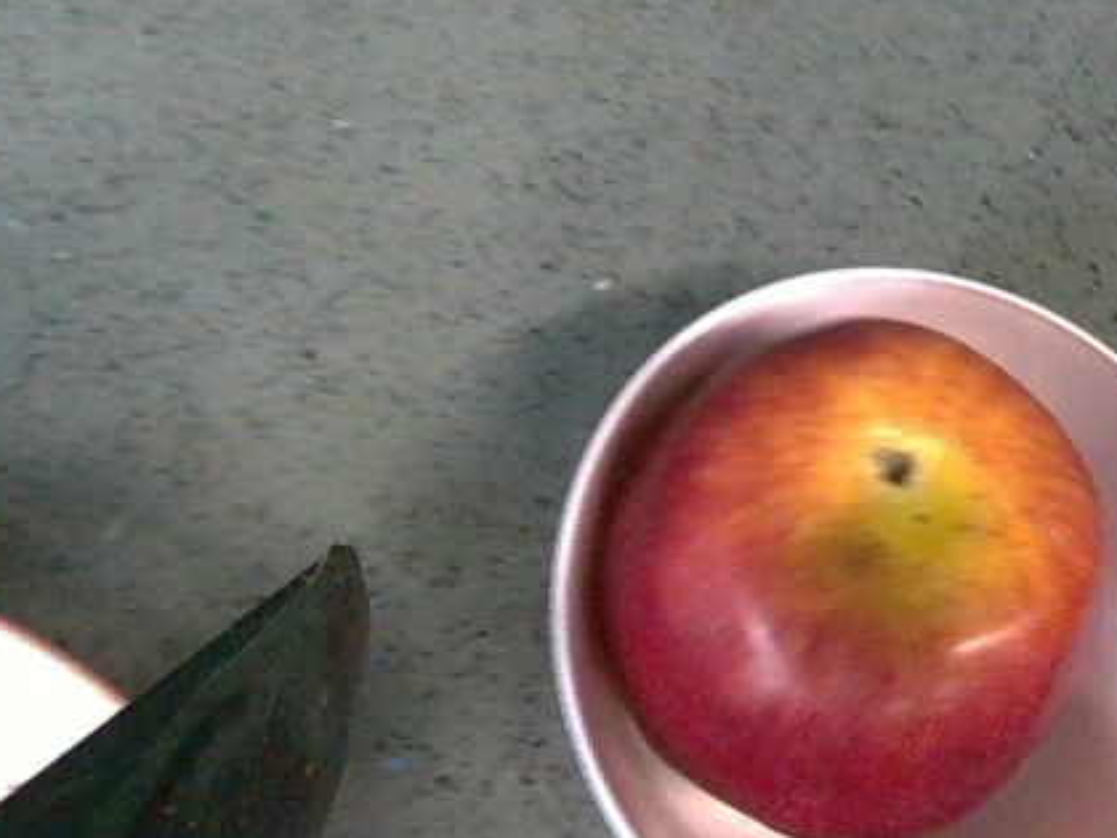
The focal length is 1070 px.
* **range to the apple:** 5.6 inches
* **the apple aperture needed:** 2.7 inches
